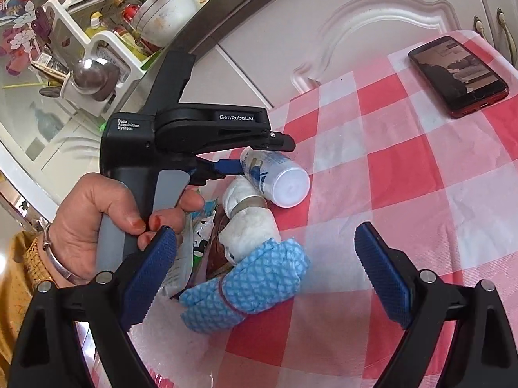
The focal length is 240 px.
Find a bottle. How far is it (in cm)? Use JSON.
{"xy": [280, 180], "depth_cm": 20.5}
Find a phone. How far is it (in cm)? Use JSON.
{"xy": [450, 74], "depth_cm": 16.7}
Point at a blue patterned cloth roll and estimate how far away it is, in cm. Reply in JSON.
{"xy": [269, 275], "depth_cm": 14.5}
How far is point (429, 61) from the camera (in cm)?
19.7
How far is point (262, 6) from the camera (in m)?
0.296
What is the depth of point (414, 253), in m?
0.115
